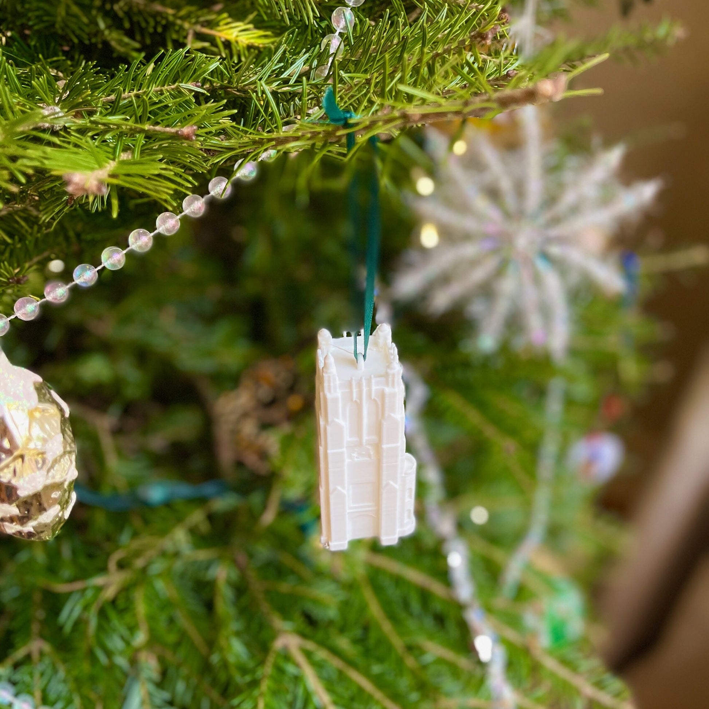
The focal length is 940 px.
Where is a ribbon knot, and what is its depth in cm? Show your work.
Location: (338, 115)
Opposite edges: (325, 91), (354, 146)
Span in pixels = √((354 - 325)² + (146 - 91)²) = 62 px
Real span ≈ 1.7 cm
Depth = focal length · real span / span in pixels = 940 · 1.7 / 62 = 25.8 cm
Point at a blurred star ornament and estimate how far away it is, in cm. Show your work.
Location: (517, 234)
Opposite edges: (400, 300), (622, 157)
Span in pixels = √((622 - 400)² + (300 - 157)²) = 264 px
Real span ≈ 13.0 cm
Depth = focal length · real span / span in pixels = 940 · 13.0 / 264 = 46.3 cm
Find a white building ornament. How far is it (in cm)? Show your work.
Location: (362, 442)
Opposite edges: (360, 335), (368, 535)
Span in pixels = √((368 - 360)² + (535 - 335)²) = 200 px
Real span ≈ 6.4 cm
Depth = focal length · real span / span in pixels = 940 · 6.4 / 200 = 30.1 cm
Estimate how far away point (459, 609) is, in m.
0.450
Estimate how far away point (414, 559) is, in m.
0.467
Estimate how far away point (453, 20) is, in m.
0.277
